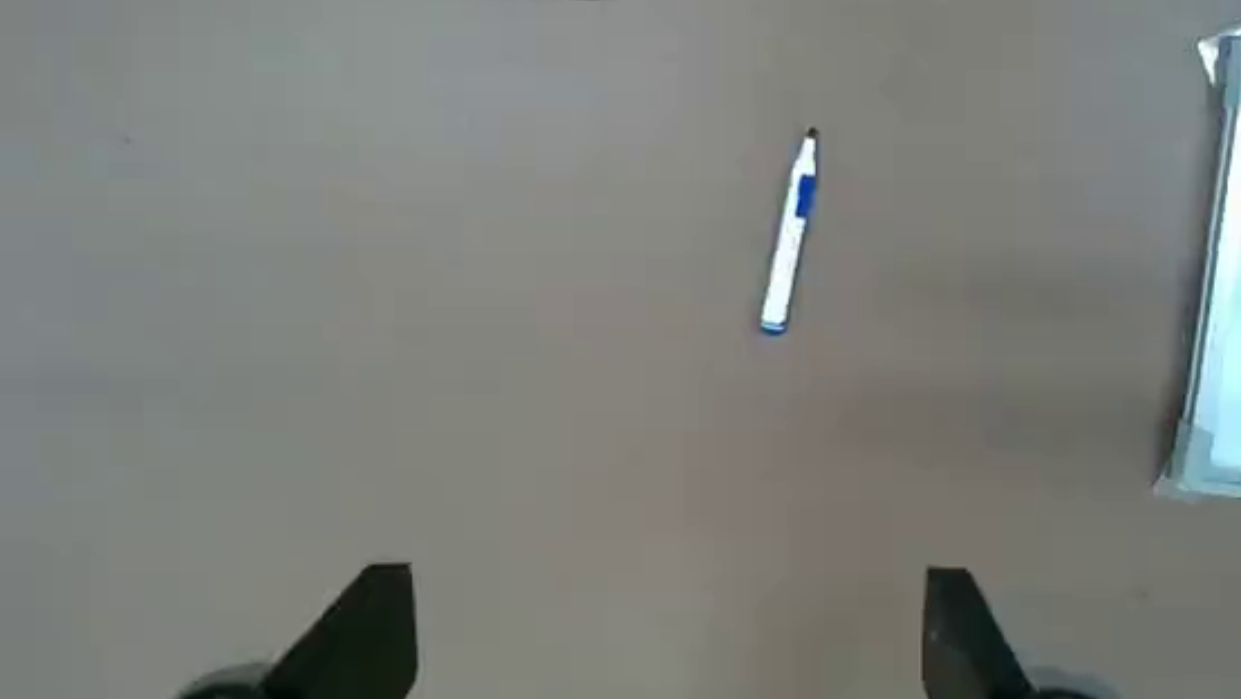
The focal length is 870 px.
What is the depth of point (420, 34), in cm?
57.5
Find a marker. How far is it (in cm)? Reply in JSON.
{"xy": [787, 234], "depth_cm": 57.0}
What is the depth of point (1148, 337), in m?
0.573
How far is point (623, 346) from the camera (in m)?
0.595
